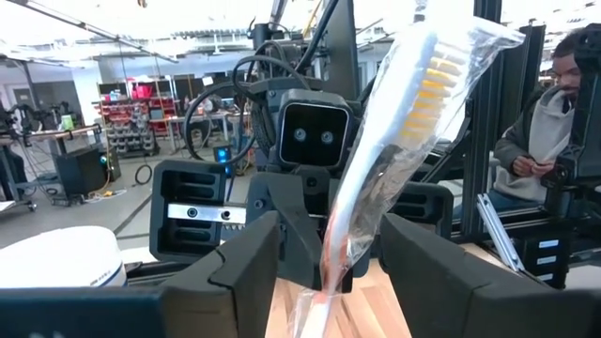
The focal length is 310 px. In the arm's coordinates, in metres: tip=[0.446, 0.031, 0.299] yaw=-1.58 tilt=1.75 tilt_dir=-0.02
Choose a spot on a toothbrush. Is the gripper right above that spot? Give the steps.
Toothbrush: at (408, 125)
Spot straight below the gripper: (331, 224)
Offset right in the image ≈ 0.026 m
Offset up in the image ≈ -0.008 m (measured in the arm's xy plane; from this camera angle, the point appears above the landing spot)
Image right, in the arm's axes = (cos(yaw), sin(yaw)) = (cos(-1.58), sin(-1.58)) = (-0.009, -1.000)
Image up, in the arm's axes = (-sin(yaw), cos(yaw)) = (1.000, -0.009)
Move = offset right × image right + offset up × image up = 0.026 × (-0.009, -1.000) + (-0.008) × (1.000, -0.009) = (-0.008, -0.026) m
Goal = tip + move = (0.446, 0.031) + (-0.008, -0.026) = (0.438, 0.005) m
Length of the move = √((-0.008)² + (-0.026)²) = 0.027 m
Lined up (within 0.02 m)? 0.027 ≥ 0.02, so no
